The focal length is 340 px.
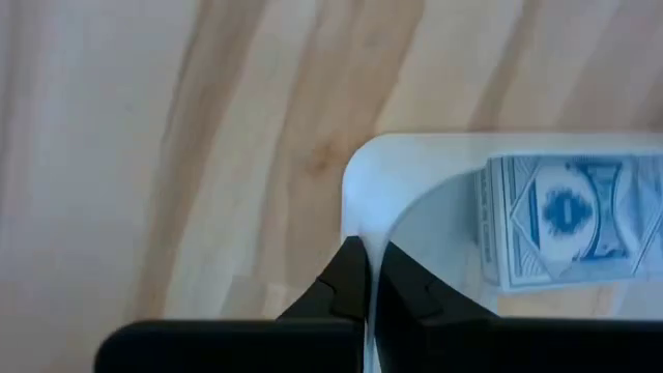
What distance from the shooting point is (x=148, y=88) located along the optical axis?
0.13 metres

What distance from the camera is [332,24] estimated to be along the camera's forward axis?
13.8 cm

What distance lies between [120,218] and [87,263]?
27mm

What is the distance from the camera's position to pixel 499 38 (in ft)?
0.50

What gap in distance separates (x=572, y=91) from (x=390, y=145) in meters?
0.10

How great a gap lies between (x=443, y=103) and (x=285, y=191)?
0.279 feet

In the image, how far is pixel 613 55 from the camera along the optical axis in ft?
0.55

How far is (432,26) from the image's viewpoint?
0.478 feet

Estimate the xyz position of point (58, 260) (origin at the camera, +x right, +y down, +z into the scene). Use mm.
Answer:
(-122, 31, 147)

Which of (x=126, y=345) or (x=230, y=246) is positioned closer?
(x=126, y=345)

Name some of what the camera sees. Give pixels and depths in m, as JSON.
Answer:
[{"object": "blue card box", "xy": [570, 217], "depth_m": 0.152}]

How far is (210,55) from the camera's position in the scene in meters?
0.13

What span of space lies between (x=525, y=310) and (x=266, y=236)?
0.516 feet

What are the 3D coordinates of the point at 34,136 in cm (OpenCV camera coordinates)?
(-11.7, -2.1, 13.0)

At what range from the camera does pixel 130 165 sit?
0.459 feet

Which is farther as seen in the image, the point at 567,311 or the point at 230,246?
the point at 567,311

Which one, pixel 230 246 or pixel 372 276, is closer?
pixel 372 276

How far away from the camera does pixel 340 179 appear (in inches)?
6.30
